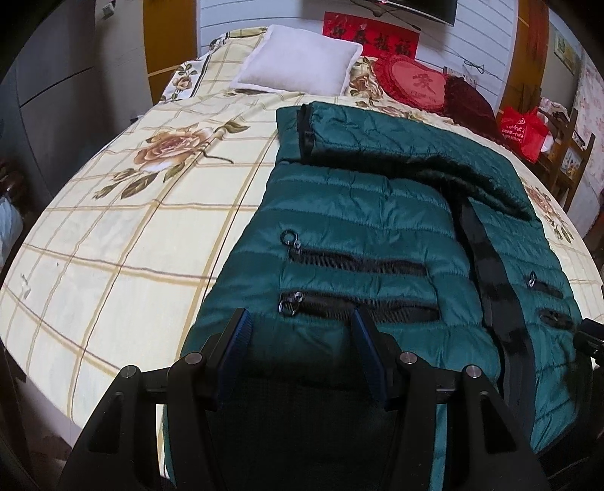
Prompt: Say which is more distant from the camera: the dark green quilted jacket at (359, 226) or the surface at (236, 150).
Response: The surface at (236, 150)

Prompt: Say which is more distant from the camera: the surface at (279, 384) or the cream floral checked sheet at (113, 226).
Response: The cream floral checked sheet at (113, 226)

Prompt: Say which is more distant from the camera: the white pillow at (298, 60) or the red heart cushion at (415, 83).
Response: The red heart cushion

